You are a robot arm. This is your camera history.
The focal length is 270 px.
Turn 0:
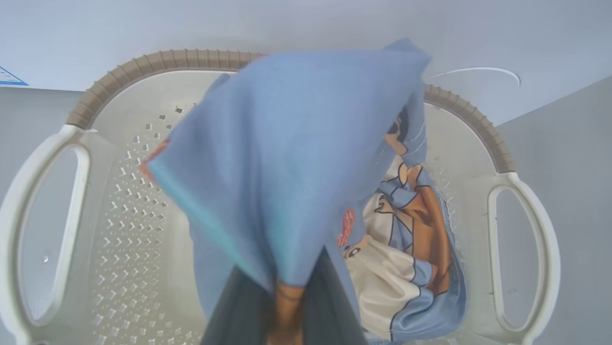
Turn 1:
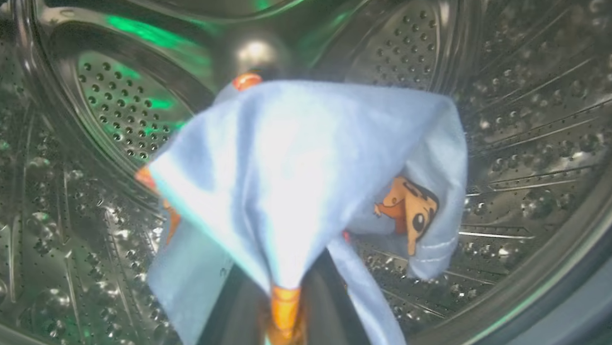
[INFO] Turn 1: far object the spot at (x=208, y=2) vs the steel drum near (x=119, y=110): The steel drum near (x=119, y=110).
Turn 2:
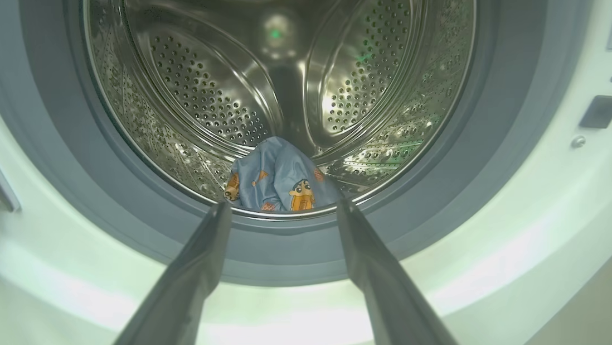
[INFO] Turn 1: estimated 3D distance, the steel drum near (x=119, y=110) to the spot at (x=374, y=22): 31.6 cm.
